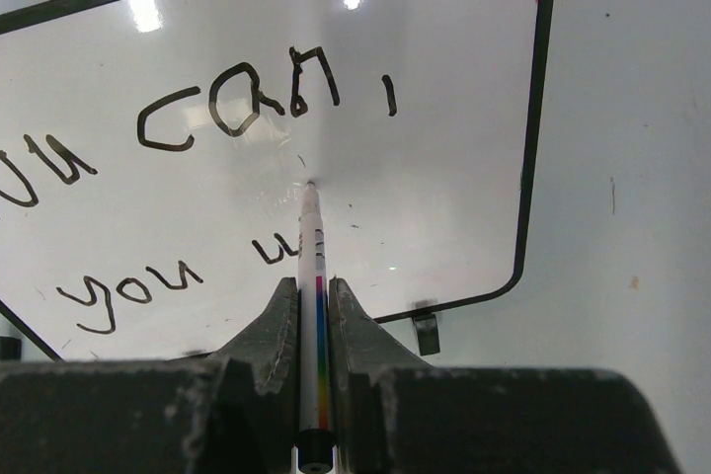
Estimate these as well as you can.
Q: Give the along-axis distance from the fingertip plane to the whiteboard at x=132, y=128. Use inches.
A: 2.6 in
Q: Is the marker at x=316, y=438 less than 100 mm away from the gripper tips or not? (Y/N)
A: Y
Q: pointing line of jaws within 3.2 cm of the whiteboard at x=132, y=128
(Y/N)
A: N
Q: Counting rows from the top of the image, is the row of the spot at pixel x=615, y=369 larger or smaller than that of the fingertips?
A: larger
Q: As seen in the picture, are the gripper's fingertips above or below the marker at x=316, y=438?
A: above
